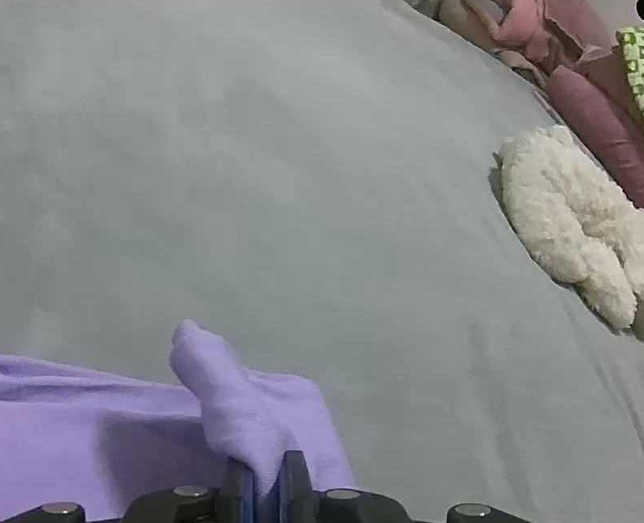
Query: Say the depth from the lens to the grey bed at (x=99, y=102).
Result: 0.328 m
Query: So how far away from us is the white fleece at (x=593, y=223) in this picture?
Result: 0.616 m
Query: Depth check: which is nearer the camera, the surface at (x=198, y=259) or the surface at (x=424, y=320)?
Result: The surface at (x=198, y=259)
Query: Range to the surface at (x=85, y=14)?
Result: 0.404 m
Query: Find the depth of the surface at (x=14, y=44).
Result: 0.322 m
